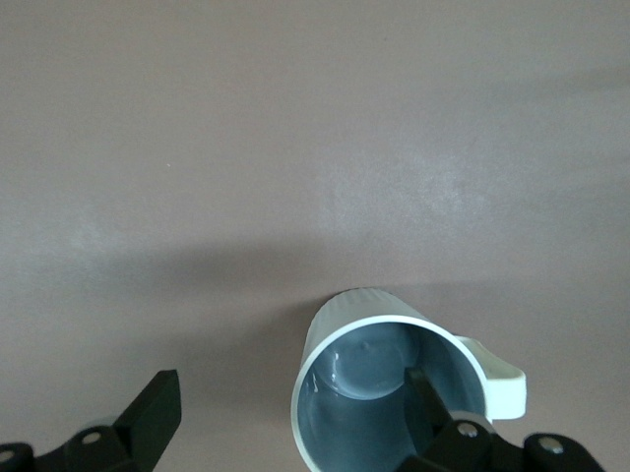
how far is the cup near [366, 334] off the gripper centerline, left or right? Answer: Right 1.7 inches.
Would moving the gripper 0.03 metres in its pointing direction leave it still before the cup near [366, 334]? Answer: Yes.
